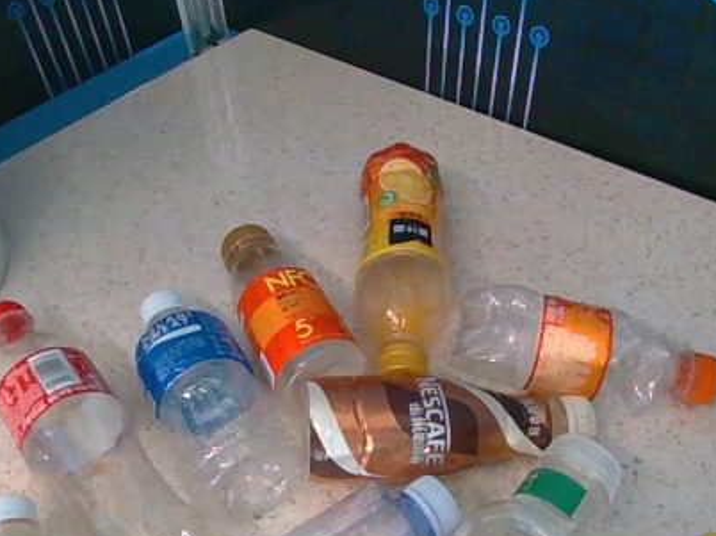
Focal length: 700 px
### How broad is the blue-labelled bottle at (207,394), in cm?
Approximately 5.6 cm

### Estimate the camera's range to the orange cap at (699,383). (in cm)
Approximately 40.2 cm

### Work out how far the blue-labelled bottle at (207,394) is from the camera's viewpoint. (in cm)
Approximately 38.6 cm

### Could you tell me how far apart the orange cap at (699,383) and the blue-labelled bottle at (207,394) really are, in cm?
Approximately 28.2 cm

